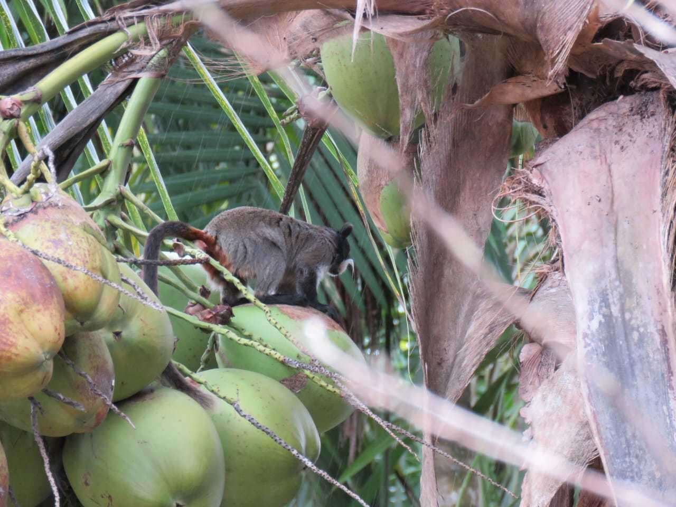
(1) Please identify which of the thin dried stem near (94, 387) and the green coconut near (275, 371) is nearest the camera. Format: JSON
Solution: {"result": "thin dried stem"}
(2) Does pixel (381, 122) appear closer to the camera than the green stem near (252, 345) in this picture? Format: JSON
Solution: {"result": false}
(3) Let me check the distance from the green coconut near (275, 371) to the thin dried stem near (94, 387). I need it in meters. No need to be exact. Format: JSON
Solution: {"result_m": 0.5}
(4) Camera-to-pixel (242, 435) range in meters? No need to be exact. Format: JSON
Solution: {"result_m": 1.8}
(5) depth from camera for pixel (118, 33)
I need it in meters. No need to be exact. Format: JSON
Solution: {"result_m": 1.7}
